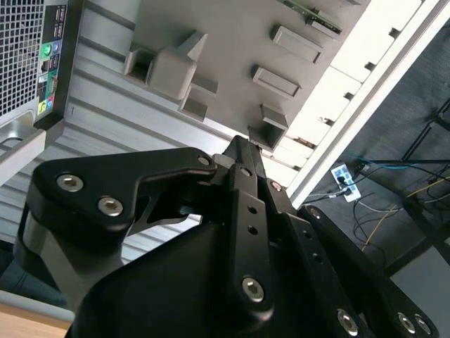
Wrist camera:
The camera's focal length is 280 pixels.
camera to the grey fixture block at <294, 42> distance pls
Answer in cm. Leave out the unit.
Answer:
30.1
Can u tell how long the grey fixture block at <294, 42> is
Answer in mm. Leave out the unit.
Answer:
55
